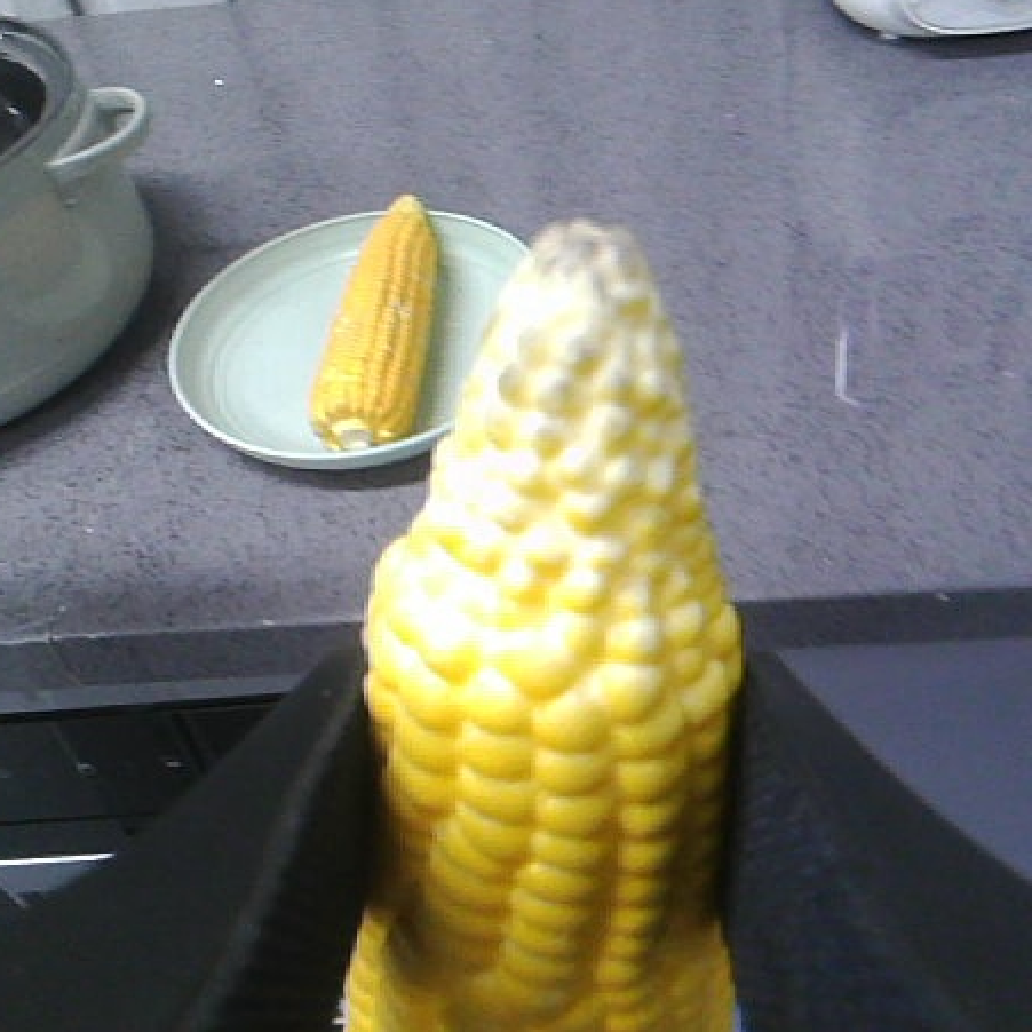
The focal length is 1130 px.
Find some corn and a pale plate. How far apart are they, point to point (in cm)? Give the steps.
Corn: pixel (552, 623), depth: about 10.1 cm
Pale plate: pixel (248, 337), depth: about 61.1 cm
Difference across the image: about 18.1 cm
Depth difference = 61.1 - 10.1 = 51.0 cm
Total distance = sqrt(difference across the image^2 + depth difference^2) = sqrt(18.1^2 + 51.0^2) = 54.1 cm
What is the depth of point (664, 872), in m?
0.107
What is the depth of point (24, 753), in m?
0.591
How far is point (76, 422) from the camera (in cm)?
58.6
